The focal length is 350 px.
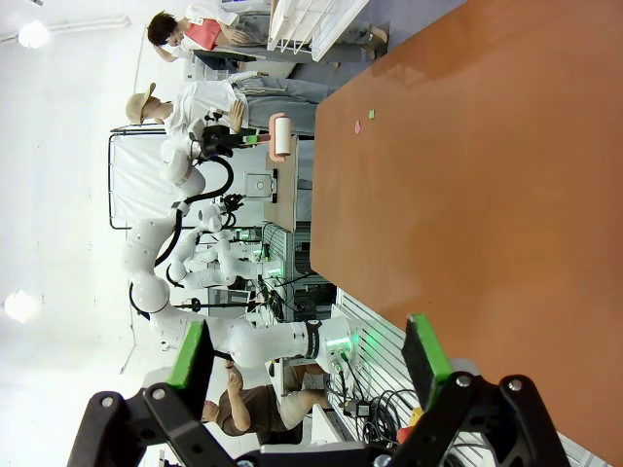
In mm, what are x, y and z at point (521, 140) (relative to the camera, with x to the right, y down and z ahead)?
(276, -132, 396)

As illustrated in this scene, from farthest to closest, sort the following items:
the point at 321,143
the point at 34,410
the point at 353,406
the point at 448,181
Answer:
the point at 34,410
the point at 321,143
the point at 353,406
the point at 448,181

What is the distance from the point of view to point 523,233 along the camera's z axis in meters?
0.398

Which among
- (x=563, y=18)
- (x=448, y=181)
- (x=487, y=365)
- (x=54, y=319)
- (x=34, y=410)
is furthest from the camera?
(x=54, y=319)

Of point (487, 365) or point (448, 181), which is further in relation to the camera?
point (448, 181)

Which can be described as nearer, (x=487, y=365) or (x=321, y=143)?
(x=487, y=365)

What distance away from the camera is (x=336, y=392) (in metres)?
1.160

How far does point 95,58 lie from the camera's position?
2.790 metres

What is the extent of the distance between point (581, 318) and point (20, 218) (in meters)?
4.103

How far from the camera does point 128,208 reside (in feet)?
10.032

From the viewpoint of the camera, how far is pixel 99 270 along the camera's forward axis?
3063mm

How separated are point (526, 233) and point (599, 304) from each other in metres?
0.140

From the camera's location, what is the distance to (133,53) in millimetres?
2902

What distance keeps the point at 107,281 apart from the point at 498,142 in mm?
3566

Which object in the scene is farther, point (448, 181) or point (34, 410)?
point (34, 410)

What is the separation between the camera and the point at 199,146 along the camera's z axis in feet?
3.344

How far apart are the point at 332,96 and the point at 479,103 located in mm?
730

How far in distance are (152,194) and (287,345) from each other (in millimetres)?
2625

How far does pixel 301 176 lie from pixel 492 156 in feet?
6.350

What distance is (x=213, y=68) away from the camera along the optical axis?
2477mm

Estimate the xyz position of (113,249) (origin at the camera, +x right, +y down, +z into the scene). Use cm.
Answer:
(-195.0, 9.0, 308.5)

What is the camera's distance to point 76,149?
2.856 metres

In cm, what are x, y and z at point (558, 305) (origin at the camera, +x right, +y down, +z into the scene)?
(28.8, 7.6, 33.8)
